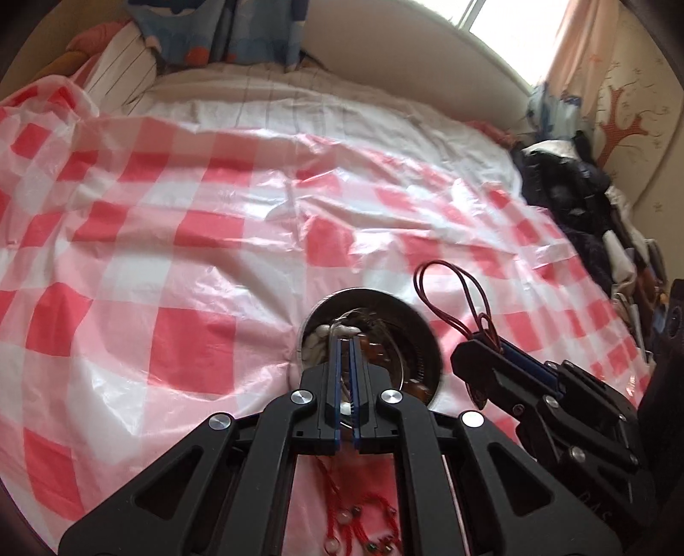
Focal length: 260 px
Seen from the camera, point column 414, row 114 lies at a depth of 61.3 cm.
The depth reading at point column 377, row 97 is 62.5 cm.
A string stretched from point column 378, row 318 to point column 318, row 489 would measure 12.4 cm.
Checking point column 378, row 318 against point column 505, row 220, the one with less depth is point column 378, row 318.
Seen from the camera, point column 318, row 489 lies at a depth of 12.2 cm.
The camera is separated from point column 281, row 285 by 19.9 cm.
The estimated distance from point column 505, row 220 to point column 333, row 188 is 39.6 cm.
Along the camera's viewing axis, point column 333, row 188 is 31.1 cm out.
